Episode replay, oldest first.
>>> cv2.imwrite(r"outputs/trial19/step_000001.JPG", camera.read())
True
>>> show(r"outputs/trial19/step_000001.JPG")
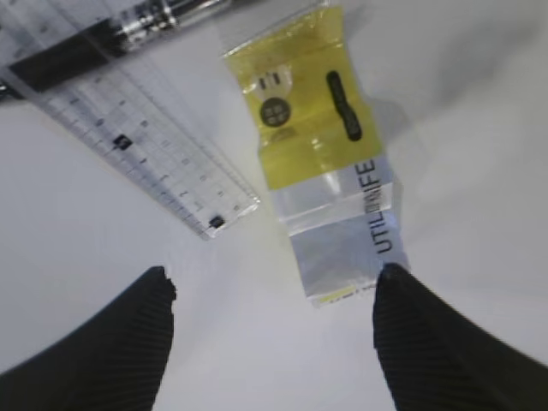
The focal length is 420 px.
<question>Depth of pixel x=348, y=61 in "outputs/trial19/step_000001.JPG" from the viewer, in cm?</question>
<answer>14.8 cm</answer>
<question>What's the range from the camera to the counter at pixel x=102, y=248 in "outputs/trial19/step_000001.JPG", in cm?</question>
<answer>17.5 cm</answer>
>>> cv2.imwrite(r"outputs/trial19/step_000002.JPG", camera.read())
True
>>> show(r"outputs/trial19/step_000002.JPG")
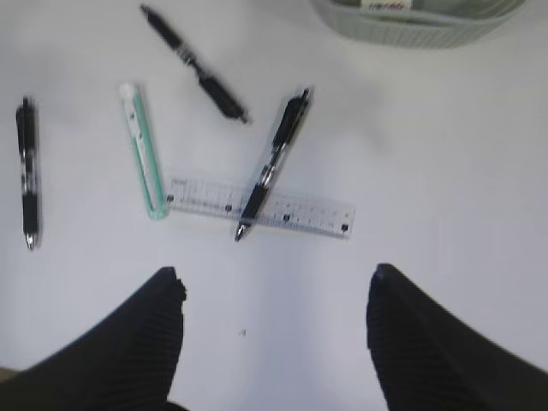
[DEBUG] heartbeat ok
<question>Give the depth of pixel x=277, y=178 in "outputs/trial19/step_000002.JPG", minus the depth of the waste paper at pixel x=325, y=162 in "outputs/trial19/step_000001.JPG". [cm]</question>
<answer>22.9 cm</answer>
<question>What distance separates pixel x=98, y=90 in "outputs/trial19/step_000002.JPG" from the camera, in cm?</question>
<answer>39.1 cm</answer>
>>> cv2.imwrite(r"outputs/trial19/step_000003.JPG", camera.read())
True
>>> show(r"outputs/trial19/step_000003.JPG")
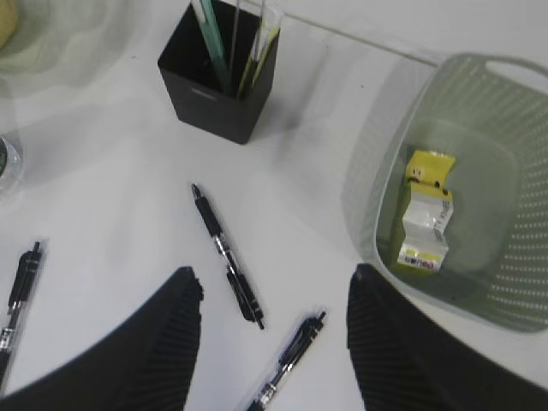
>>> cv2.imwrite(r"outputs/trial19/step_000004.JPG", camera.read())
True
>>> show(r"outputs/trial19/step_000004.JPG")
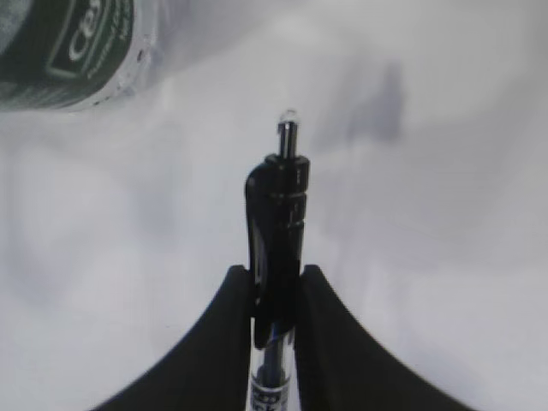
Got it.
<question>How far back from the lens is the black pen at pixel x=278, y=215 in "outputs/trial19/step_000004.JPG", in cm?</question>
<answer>10.1 cm</answer>
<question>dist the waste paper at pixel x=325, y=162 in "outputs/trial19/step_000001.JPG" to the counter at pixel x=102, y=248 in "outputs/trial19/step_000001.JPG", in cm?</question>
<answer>10.2 cm</answer>
